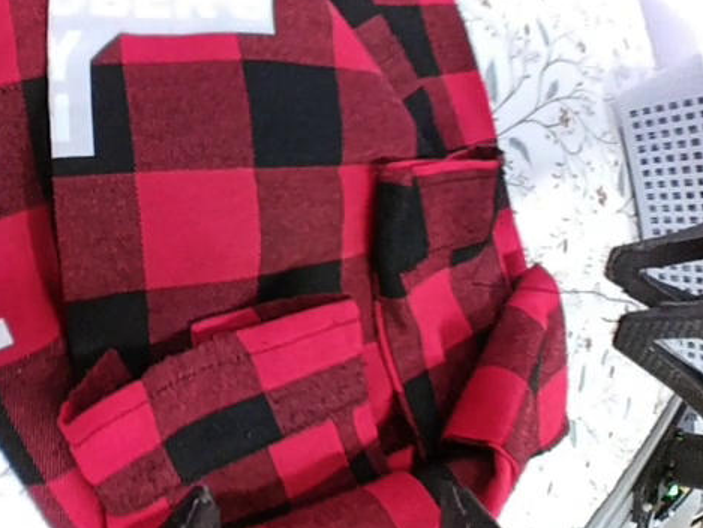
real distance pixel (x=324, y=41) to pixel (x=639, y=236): 37.5 cm.
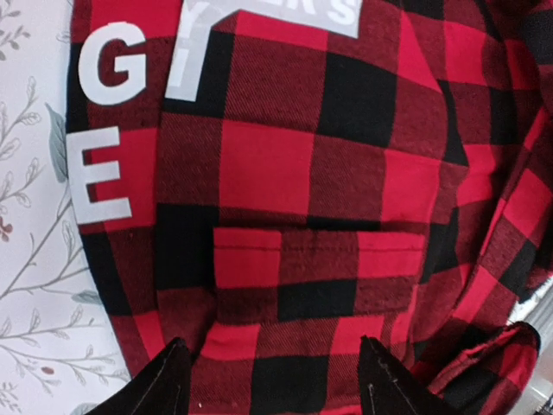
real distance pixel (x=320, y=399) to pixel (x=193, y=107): 15.2 cm.
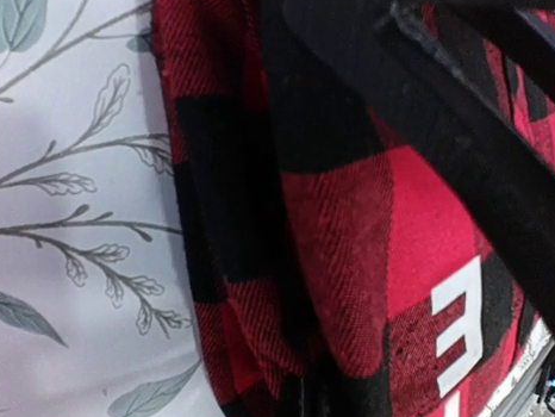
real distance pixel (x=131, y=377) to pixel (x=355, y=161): 8.3 cm.
